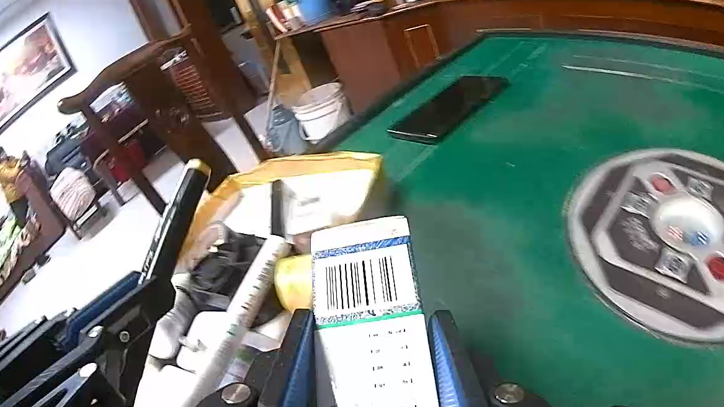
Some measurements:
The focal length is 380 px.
In this photo, of the barcode located at <362, 283> and the green felt table located at <618, 371>, the one closer to the camera is the barcode.
The barcode located at <362, 283> has a width of 2 centimetres.
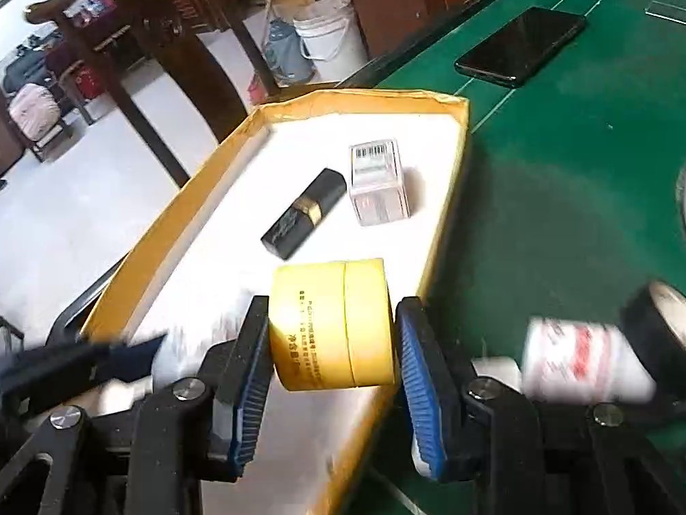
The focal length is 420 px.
In this photo, of the yellow round container located at <332, 333> and the small white box located at <380, 182>, the one closer to the camera is the yellow round container.
